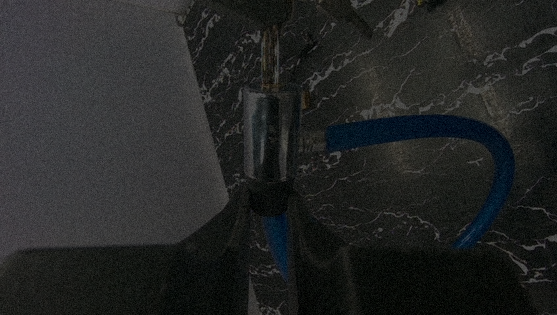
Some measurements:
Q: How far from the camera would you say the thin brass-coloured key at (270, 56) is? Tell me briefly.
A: It's roughly 11.6 centimeters from the lens.
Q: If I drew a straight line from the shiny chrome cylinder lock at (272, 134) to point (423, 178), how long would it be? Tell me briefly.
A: Close to 32.5 centimeters.
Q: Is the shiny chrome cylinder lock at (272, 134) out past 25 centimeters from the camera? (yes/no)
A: no
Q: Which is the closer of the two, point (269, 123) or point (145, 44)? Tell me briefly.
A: Point (269, 123) is closer.
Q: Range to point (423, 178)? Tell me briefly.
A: It's about 36.9 centimeters away.
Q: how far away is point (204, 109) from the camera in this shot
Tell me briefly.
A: Looks like 79.8 centimeters.
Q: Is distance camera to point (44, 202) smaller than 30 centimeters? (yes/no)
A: no
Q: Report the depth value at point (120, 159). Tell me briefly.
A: Close to 65.7 centimeters.
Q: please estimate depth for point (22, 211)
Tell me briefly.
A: It's about 52.8 centimeters away.
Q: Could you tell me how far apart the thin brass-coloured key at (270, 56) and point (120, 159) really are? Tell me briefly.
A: Just about 64.8 centimeters.
